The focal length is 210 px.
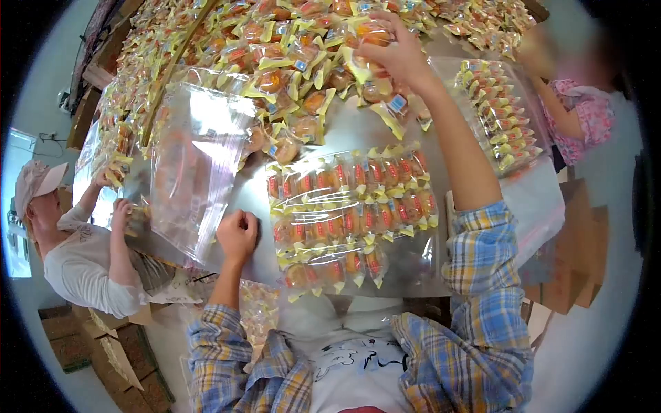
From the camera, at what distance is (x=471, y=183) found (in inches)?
9.23

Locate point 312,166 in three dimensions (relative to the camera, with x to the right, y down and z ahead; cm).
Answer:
(-2.7, -7.5, 41.1)

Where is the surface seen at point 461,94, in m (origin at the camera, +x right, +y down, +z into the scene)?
(0.419, -0.338, 0.489)

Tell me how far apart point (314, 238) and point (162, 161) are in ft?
1.349

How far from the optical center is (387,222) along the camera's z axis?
400 mm

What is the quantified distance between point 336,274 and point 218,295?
242mm

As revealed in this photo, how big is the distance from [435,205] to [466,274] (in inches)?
7.75

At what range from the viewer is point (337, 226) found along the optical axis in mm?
403

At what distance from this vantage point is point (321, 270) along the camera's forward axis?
1.354ft

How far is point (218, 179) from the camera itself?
44.2 cm

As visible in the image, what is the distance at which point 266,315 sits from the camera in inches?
43.52

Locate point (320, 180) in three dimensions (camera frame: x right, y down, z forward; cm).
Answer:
(-1.2, -4.6, 41.5)

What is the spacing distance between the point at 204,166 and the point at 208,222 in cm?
13.5

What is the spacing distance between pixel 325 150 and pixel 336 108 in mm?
113

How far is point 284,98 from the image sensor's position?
1.419ft

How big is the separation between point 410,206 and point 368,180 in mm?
99

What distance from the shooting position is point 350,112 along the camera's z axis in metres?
0.493

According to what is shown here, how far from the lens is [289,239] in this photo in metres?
0.415
